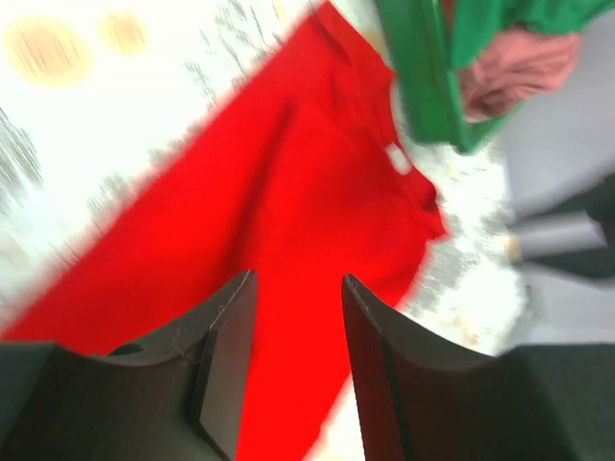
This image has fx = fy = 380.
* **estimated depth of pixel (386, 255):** 358 millimeters
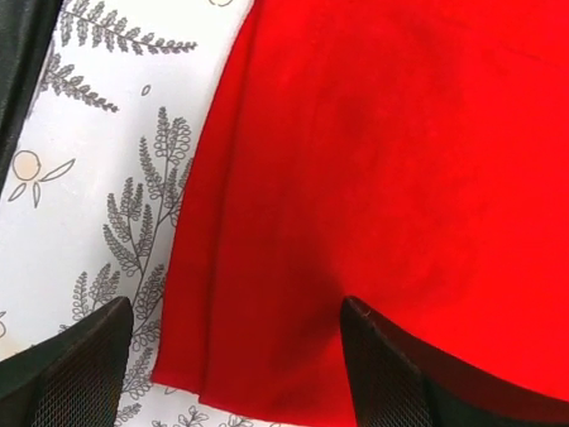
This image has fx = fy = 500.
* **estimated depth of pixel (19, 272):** 141 millimeters
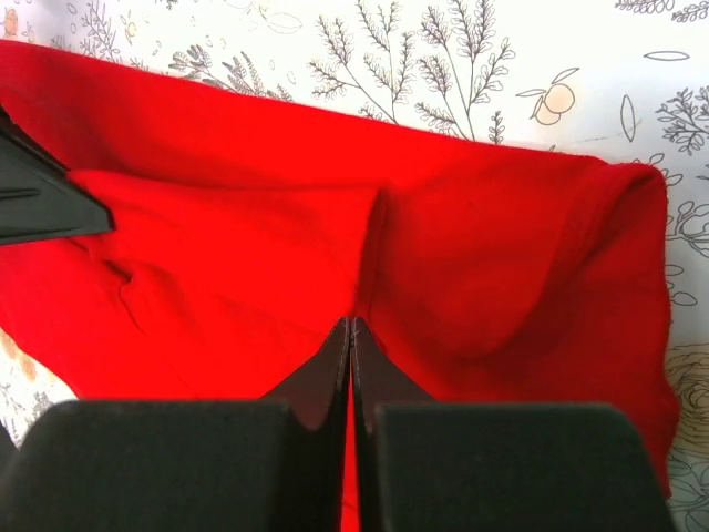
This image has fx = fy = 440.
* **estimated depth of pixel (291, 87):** 197 millimeters
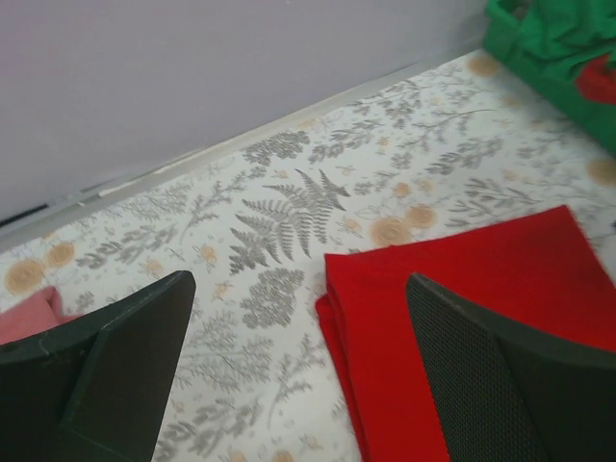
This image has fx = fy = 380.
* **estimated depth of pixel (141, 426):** 104 millimeters
